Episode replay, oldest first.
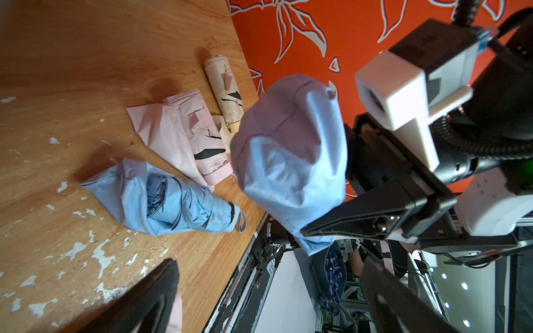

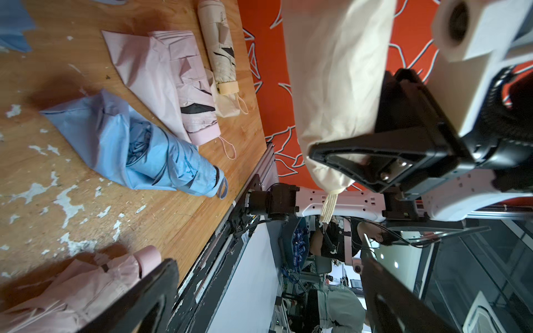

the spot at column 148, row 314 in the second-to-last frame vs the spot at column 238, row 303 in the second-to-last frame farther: the spot at column 238, row 303 in the second-to-last frame
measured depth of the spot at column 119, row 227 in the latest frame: 21.5 cm
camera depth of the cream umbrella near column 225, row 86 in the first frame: 40.8 cm
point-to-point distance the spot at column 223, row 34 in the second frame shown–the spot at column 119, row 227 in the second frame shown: 34.8 cm
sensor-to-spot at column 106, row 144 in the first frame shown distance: 23.0 cm
